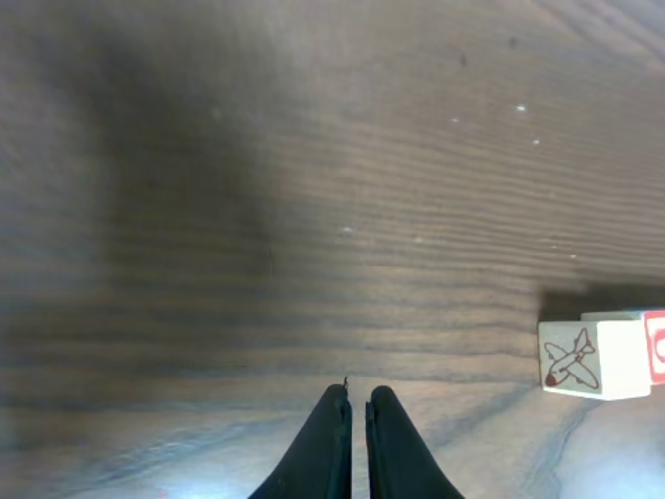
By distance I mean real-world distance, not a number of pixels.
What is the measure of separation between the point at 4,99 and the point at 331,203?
0.098 m

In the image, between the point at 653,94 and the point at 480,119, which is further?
the point at 653,94

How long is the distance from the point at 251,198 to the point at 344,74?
6.4 cm

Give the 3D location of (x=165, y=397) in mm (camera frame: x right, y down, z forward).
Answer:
(-47, 42, 130)

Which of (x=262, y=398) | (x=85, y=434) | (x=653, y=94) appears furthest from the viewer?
(x=653, y=94)

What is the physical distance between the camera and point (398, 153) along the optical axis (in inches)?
6.99

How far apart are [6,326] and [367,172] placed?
11.9 cm

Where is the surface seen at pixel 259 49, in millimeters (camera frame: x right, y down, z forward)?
(-25, -70, 159)

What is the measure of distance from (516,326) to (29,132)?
18.6cm

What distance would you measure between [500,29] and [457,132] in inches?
2.69

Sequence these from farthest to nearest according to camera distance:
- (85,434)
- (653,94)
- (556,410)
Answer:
(653,94) > (556,410) > (85,434)

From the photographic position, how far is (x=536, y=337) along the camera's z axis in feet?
0.638

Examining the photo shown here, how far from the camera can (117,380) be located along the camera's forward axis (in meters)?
0.126

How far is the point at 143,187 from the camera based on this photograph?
0.448 ft

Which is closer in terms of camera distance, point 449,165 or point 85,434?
point 85,434

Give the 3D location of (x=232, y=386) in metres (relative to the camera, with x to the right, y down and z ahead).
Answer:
(-0.030, 0.041, 0.138)

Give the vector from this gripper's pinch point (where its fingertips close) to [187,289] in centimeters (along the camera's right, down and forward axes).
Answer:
(-4.8, -2.2, 4.2)

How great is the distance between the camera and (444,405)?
16.9 cm

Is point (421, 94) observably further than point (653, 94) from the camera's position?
No

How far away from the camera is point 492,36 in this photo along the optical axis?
8.35 inches

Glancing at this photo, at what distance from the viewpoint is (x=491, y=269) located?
18.9cm

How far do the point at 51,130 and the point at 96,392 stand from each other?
0.073m

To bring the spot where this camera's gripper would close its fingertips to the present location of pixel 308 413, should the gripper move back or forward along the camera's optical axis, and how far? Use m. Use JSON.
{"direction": "forward", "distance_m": 0.051}

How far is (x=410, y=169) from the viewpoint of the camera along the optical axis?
179mm

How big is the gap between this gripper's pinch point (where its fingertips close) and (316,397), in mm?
56

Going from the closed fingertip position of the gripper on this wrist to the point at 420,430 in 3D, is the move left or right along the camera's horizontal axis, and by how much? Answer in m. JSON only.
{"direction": "right", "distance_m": 0.027}

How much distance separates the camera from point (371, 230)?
167mm
